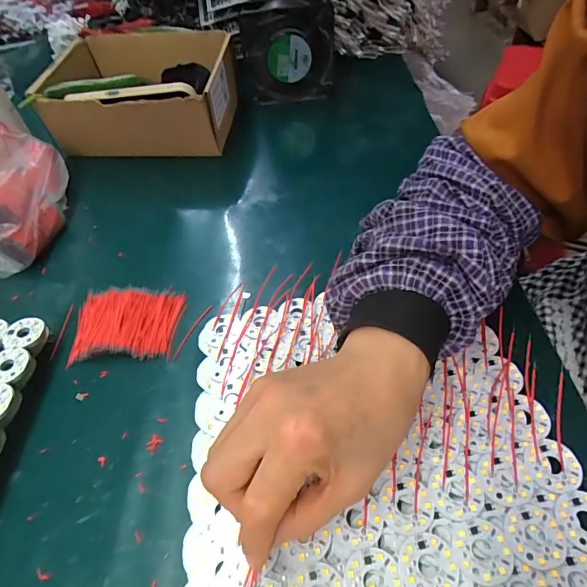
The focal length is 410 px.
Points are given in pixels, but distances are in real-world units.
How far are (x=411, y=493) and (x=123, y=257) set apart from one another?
35.0 cm

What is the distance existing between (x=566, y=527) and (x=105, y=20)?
42.18 inches

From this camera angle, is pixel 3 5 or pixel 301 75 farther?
pixel 3 5

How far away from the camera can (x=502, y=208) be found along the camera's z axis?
0.293 m

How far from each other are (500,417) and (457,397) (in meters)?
0.028

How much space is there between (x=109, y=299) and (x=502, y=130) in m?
0.353

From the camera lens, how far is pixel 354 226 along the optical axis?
17.26 inches

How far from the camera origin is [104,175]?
1.728ft

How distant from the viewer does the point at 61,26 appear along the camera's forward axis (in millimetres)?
742

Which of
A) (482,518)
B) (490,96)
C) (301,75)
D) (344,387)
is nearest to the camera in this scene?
(344,387)

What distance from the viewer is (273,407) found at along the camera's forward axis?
0.653 ft

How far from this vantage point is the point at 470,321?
0.846ft

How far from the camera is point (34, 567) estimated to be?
0.256 meters

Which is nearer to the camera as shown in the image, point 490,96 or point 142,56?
point 142,56

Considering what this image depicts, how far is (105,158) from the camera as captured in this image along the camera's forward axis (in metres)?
0.545

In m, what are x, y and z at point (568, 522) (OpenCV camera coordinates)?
(0.154, 0.128, 0.229)

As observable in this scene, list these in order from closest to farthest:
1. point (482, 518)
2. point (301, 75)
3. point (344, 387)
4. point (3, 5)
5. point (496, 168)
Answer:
point (344, 387) < point (482, 518) < point (496, 168) < point (301, 75) < point (3, 5)

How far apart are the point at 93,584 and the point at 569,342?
40.9cm

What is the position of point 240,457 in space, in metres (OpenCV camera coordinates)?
(-0.026, 0.081, 0.202)

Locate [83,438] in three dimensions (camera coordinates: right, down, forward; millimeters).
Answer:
(-157, 108, 308)

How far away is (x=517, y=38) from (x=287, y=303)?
7.057 feet

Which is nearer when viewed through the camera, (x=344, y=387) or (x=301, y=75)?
(x=344, y=387)

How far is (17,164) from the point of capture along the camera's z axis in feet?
1.441
